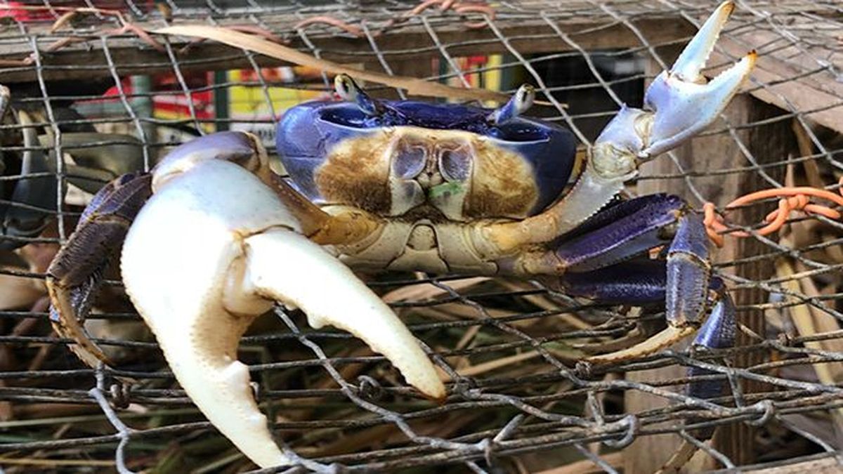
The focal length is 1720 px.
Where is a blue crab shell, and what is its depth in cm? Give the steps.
Pixel: (433, 126)
Edges: (278, 146), (574, 166)
Apparent size = √((574 - 278)² + (166 - 146)²) = 297 px
Actual size ≈ 9.0 cm
Distance = focal length · actual size / apparent size = 1720 · 9.0 / 297 = 52.1 cm
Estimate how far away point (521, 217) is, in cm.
53.6
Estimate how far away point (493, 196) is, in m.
0.525
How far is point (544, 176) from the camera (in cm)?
52.7
